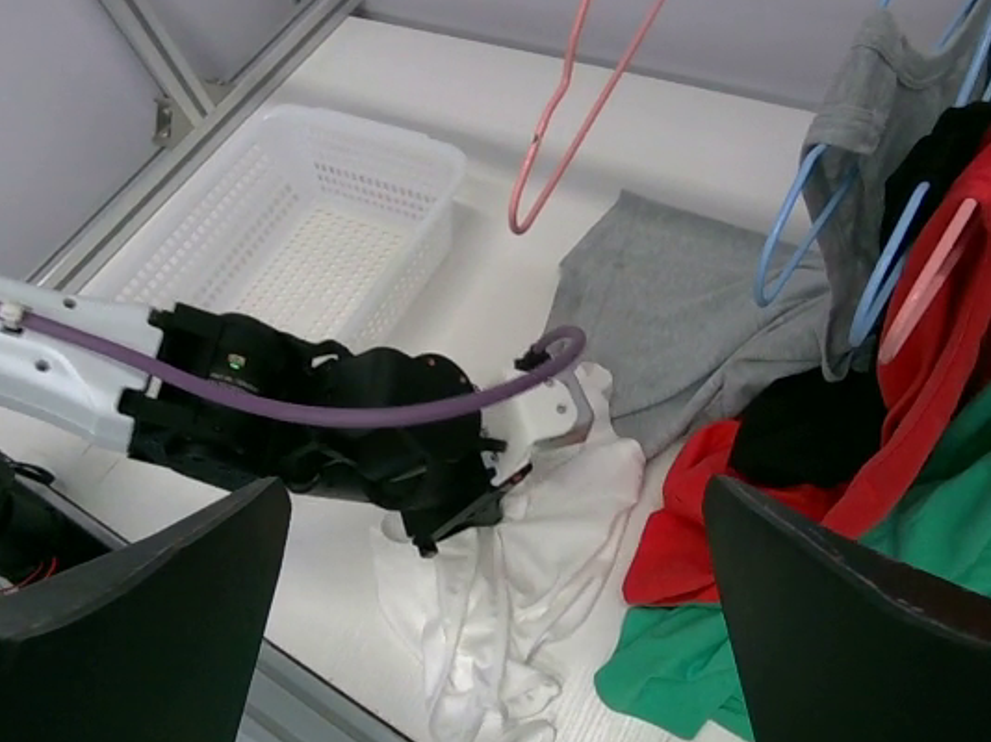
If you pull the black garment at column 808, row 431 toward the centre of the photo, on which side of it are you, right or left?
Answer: left
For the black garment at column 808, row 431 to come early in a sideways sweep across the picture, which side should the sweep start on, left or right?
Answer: right
